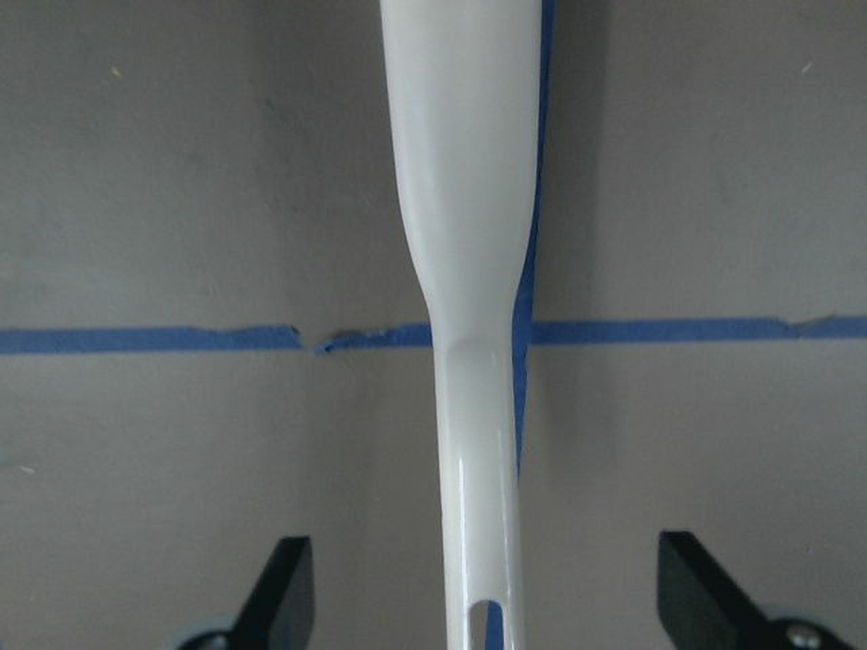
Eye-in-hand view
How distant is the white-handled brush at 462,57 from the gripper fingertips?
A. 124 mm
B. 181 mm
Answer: A
